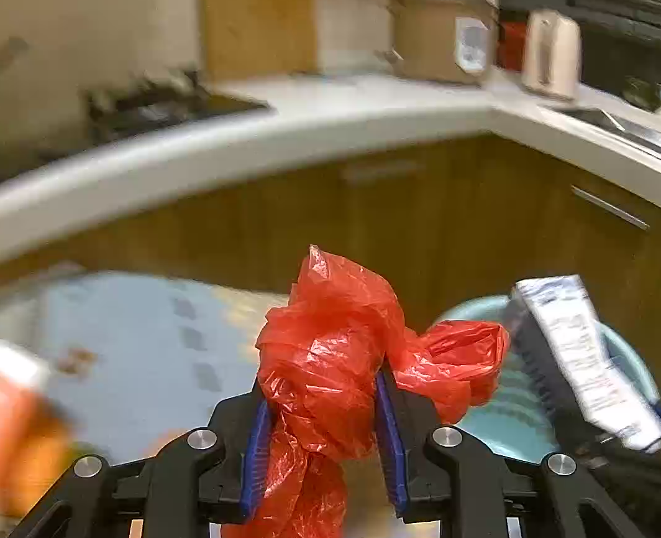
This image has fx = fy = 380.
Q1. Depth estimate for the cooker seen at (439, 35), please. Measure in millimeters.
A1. 716 millimeters

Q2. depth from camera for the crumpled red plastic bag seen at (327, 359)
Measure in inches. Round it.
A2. 4 inches

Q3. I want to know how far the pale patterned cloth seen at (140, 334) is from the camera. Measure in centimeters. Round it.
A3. 28 centimeters

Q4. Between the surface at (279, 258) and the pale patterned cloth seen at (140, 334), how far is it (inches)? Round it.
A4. 11 inches

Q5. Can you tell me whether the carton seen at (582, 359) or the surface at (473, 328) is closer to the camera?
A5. the surface at (473, 328)

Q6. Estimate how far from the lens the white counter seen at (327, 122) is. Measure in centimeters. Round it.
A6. 45 centimeters

